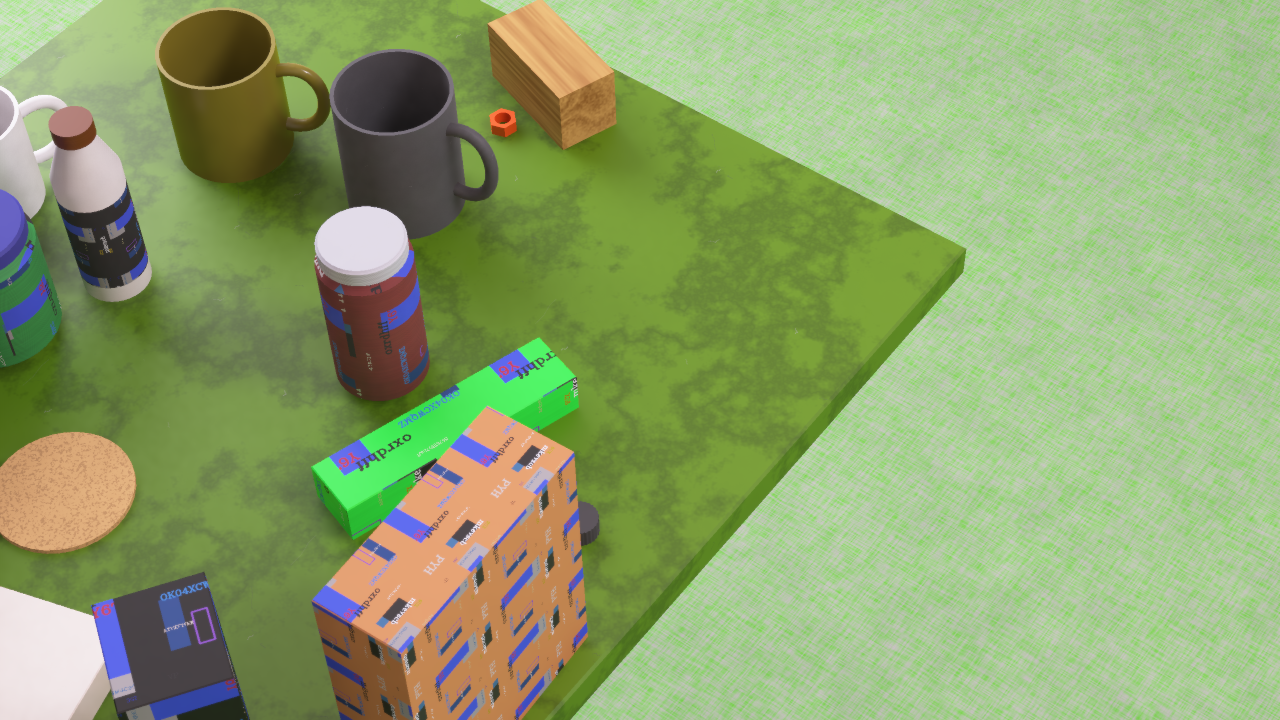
The depth of pixel x=1186, y=566 is 234 cm.
The camera's distance to the jar at x=371, y=303 comes out to 149 cm.
Relative to the camera, the nut at x=503, y=117 sits at a depth of 174 cm.
In camera coordinates, the mug at x=410, y=158 has a depth of 161 cm.
Of the bottle at x=97, y=208 and pixel x=1121, y=254, the one sitting further away is pixel x=1121, y=254.
Pixel x=12, y=602 has a depth from the camera of 144 cm.
The estimated depth of pixel x=74, y=251 from the camera is 161 cm.
The vector from the mug at x=410, y=158 to the nut at x=503, y=117 has a length of 15 cm.
